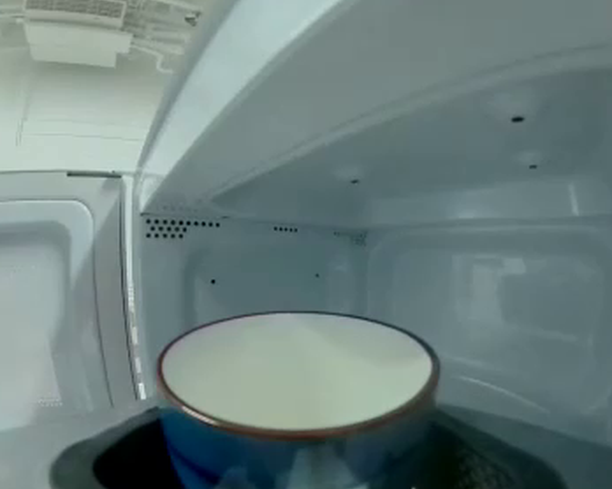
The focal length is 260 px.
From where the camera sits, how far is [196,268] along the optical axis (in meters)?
0.222

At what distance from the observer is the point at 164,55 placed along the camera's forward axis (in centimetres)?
223.7

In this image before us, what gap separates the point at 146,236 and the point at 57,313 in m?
0.099

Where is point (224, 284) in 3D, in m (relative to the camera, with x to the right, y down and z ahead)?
(-0.077, 0.037, 0.240)

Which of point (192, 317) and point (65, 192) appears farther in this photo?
point (192, 317)

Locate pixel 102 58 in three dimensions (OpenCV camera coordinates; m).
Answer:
(-2.011, -1.930, 2.009)

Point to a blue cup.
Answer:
(294,428)

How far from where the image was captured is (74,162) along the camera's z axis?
7.110 feet

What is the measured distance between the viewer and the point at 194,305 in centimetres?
22.3

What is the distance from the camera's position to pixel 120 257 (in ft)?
0.613

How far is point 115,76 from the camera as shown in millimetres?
2346

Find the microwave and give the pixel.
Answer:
(507, 264)

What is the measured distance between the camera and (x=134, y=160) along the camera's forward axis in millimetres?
2535

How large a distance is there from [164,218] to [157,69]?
3.368 metres

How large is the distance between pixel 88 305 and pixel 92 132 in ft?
10.466

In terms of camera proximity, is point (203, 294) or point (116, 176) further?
point (203, 294)

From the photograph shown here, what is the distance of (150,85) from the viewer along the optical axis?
8.513 feet

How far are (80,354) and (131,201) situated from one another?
0.134 metres
